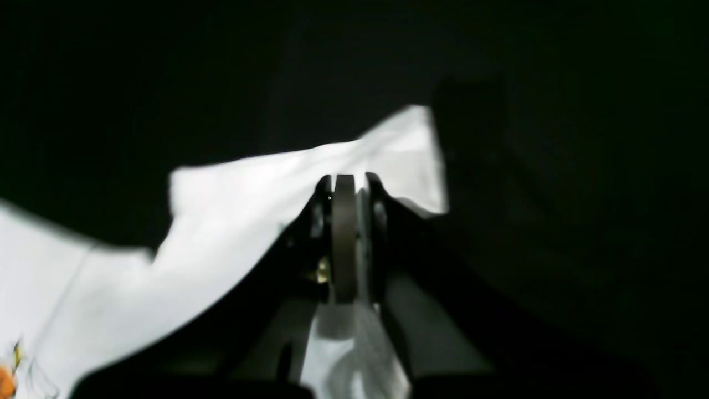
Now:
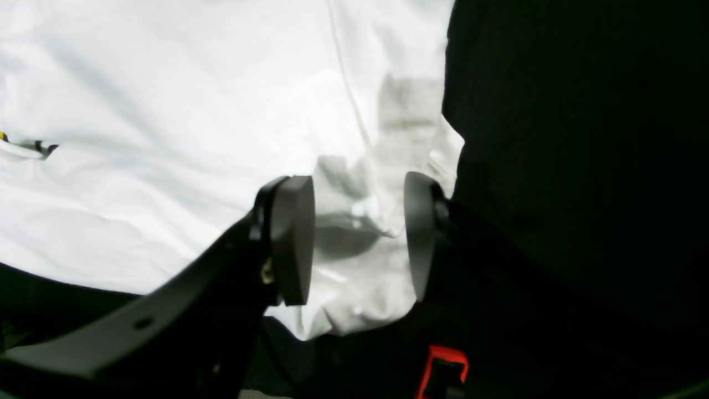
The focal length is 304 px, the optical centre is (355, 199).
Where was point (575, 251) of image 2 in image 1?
out of view
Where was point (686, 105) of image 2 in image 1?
out of view
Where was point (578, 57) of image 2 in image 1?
out of view
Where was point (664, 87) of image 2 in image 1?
out of view
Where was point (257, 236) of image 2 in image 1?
on the gripper
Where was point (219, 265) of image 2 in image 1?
on the gripper
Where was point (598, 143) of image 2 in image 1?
out of view
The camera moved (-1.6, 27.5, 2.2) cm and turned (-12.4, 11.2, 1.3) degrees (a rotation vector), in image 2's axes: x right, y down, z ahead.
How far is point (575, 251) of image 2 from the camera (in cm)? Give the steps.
In image 1: out of view, so can't triangulate
Estimated depth ≈ 20.4 cm
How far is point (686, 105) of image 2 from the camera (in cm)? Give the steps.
In image 1: out of view, so can't triangulate
Estimated depth ≈ 19.8 cm
